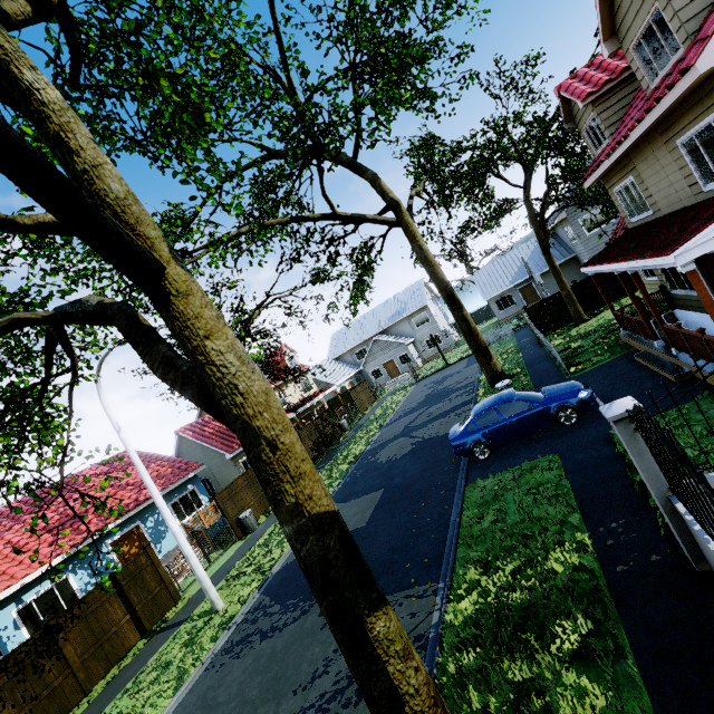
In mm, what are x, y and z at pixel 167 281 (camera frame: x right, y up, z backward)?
(-1629, 649, -3076)

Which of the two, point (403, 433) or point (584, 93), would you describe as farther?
point (403, 433)

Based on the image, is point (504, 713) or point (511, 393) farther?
point (511, 393)

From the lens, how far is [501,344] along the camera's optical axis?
2916 cm

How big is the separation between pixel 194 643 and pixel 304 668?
529 centimetres

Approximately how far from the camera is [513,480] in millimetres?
9398

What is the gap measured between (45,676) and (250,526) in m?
8.06

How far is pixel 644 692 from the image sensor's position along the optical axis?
4.01 meters

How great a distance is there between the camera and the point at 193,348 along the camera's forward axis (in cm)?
299

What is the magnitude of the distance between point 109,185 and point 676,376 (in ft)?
41.0

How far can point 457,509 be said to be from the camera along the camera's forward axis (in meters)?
9.72

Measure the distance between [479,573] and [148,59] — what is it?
10.7 meters

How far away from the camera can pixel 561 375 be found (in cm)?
1489

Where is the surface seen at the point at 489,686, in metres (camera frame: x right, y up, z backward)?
(1.84, -4.60, -4.98)

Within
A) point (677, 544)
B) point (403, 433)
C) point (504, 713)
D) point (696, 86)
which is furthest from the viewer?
point (403, 433)

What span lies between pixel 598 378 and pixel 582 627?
969 cm

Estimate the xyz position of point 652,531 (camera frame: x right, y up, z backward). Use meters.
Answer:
(4.82, -2.85, -5.83)

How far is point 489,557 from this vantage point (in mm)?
7355

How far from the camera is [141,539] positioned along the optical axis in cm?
1798

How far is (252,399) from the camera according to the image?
2930 millimetres

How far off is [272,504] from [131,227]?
272 cm

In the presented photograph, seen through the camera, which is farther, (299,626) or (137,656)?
(137,656)

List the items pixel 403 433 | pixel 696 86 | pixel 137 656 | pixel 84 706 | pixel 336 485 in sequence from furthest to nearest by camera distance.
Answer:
1. pixel 403 433
2. pixel 336 485
3. pixel 137 656
4. pixel 84 706
5. pixel 696 86
